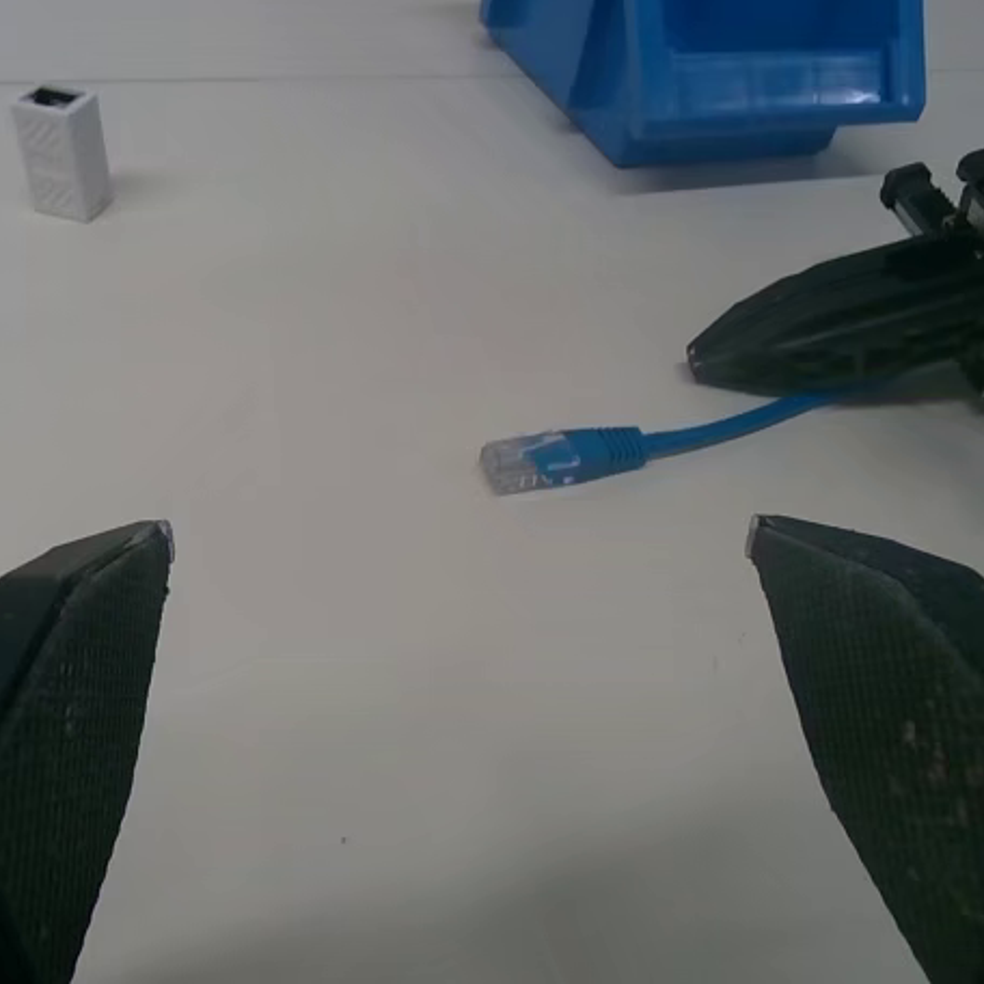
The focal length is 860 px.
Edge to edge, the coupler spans 0.9 inches.
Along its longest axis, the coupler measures 1.5 inches.
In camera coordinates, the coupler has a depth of 9.4 inches.
